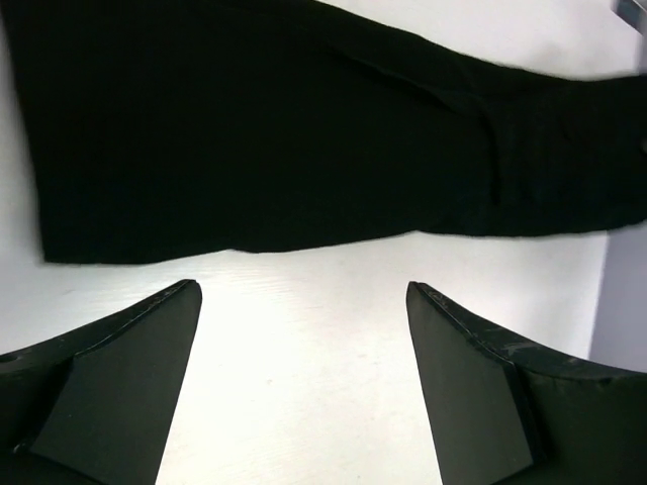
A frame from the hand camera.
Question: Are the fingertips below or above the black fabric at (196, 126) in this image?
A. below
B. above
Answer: A.

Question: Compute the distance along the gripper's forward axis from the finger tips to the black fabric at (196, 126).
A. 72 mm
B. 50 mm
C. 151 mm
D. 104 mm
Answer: C.

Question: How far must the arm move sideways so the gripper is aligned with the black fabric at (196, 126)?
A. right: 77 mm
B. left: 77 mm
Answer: B.

